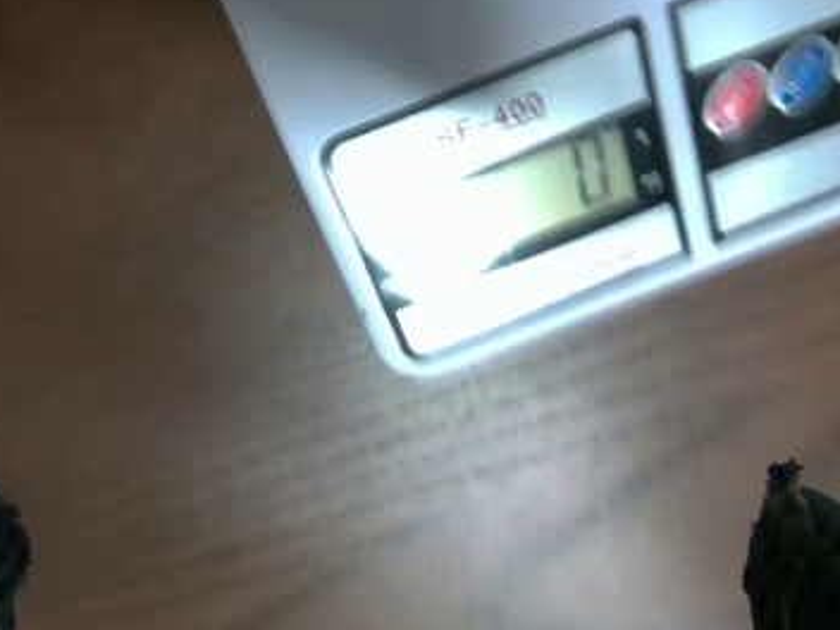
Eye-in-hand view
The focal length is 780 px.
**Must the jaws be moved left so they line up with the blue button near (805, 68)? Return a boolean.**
False

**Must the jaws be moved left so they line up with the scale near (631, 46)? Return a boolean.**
False

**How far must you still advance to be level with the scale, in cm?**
Approx. 8.6 cm

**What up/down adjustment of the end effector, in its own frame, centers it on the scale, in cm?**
Up 4.3 cm

